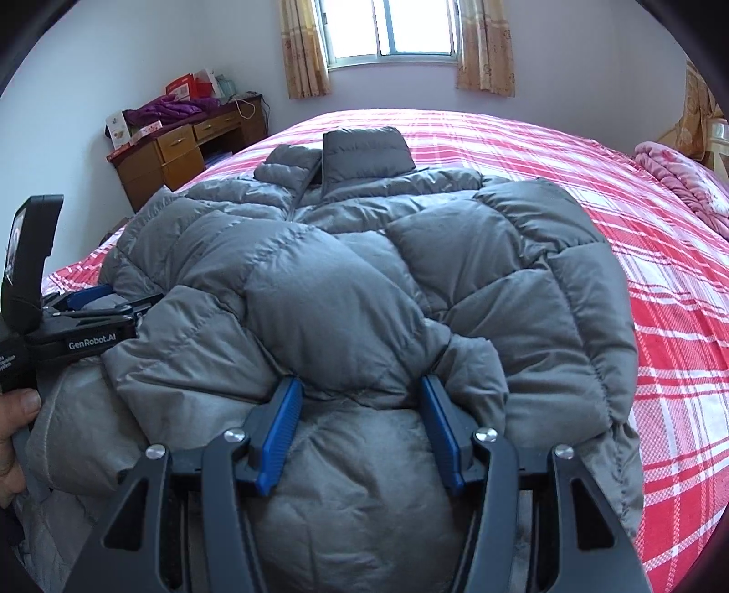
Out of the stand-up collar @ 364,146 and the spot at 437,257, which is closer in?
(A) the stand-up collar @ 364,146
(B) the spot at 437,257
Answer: B
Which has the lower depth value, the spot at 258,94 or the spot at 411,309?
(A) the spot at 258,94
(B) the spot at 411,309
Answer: B
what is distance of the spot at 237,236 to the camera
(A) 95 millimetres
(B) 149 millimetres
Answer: B
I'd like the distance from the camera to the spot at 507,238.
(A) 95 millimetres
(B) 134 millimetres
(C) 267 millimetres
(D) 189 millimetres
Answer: B
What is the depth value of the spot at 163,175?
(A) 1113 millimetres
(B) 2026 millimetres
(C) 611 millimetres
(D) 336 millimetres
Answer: A
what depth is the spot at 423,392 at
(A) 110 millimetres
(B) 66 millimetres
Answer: A
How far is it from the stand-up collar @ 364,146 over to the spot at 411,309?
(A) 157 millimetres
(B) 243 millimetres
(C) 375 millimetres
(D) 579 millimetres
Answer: B
